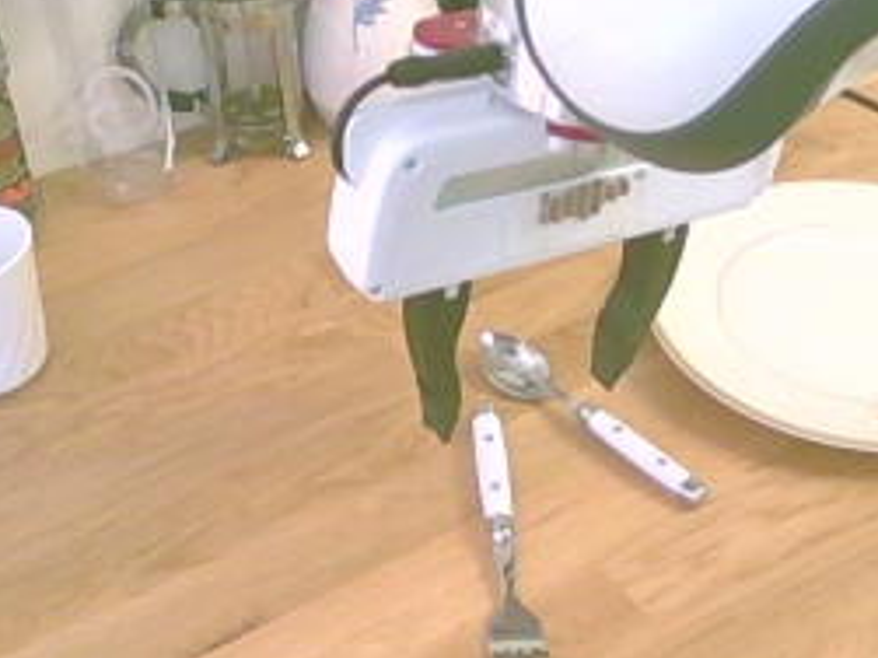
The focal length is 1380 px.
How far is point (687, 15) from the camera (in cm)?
34.2
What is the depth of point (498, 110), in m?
0.508
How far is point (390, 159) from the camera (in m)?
0.492
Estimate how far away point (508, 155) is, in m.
0.519
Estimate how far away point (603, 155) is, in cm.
54.7
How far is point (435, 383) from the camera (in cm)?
59.7
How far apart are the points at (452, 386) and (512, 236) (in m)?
0.083
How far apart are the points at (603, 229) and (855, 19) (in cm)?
24.7
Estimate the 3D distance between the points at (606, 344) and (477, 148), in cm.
16.8
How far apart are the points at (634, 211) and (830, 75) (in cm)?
23.2
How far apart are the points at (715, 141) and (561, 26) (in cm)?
5.1
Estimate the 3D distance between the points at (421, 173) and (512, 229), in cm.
5.6
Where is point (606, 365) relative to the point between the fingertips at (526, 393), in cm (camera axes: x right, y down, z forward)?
3.8, -1.2, 1.0
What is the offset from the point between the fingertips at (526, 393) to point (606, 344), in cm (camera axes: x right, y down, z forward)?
3.8, -2.2, 0.6
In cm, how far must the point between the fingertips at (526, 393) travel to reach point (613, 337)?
4.8
